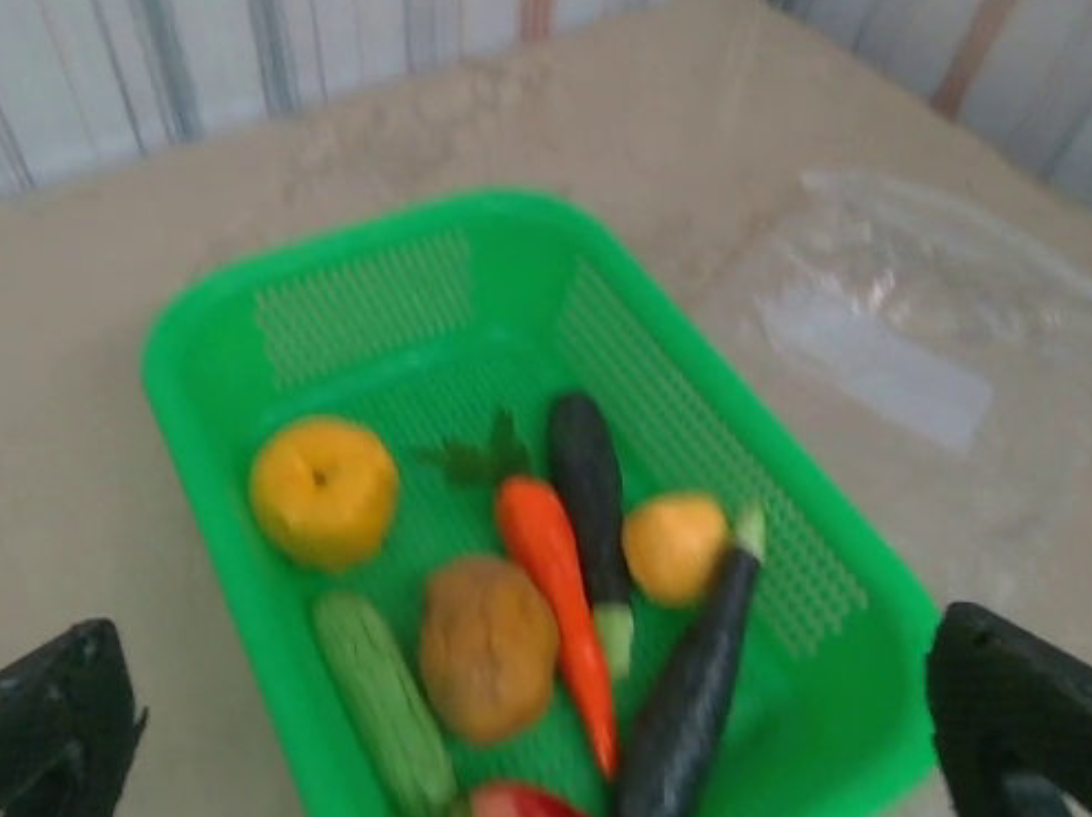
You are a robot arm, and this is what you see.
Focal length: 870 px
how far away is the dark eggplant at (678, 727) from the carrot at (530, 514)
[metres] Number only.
0.124
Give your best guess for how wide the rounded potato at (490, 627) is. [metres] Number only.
0.061
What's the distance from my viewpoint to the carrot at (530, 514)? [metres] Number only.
0.447
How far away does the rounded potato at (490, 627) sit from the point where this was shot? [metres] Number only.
0.386
